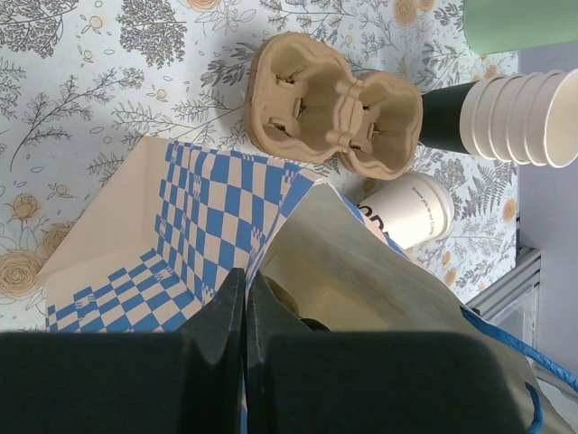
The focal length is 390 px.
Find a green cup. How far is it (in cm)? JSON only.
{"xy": [508, 24], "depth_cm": 47.9}
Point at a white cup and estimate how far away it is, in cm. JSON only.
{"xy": [561, 113], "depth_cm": 36.6}
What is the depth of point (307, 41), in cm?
33.6
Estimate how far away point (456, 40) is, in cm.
51.7
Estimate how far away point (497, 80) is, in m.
0.394
